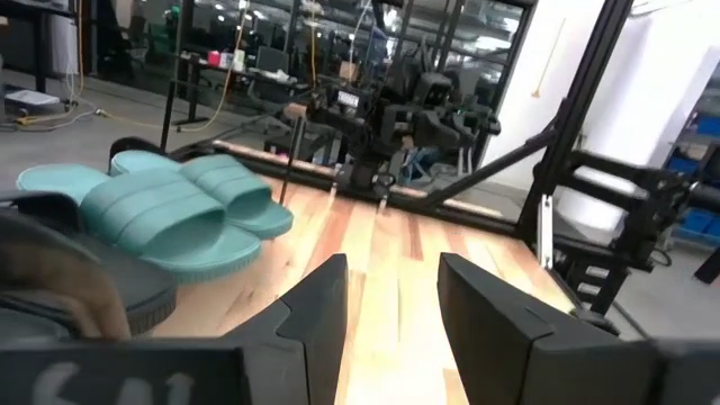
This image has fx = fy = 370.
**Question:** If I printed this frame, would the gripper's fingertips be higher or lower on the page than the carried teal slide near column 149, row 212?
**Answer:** lower

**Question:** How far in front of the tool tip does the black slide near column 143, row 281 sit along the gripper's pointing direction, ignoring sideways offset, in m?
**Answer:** 0.127 m

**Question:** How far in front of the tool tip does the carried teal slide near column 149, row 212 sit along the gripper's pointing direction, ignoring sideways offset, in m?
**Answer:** 0.187 m

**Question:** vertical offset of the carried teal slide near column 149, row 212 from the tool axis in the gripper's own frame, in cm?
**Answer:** 5.3 cm down

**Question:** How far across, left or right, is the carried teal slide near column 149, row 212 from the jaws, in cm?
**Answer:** 19.1 cm left

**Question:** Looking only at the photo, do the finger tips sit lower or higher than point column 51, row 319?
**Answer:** higher

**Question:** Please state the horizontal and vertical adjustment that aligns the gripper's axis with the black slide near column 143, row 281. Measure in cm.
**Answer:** 16.8 cm left, 8.4 cm down

